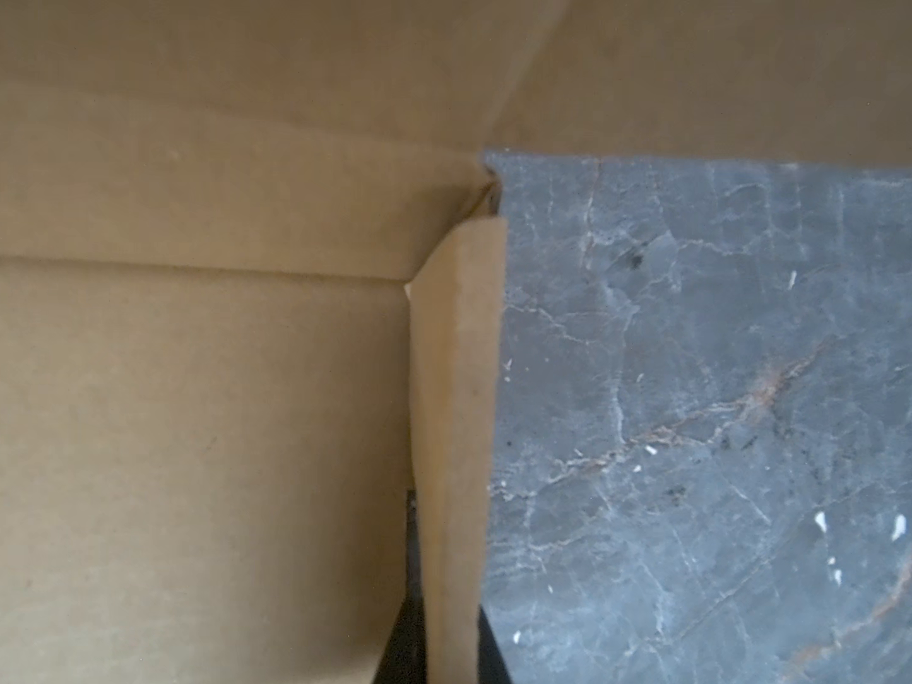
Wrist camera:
Operator: by how far is the matte brown paper box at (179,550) above or below the gripper axis in the wrist cam image
Robot: Up 0.011 m.
Operator: left or right of the gripper, the matte brown paper box?
Robot: Left.
Operator: If I'm looking through this camera, how far away is the matte brown paper box?
Robot: 0.097 m.
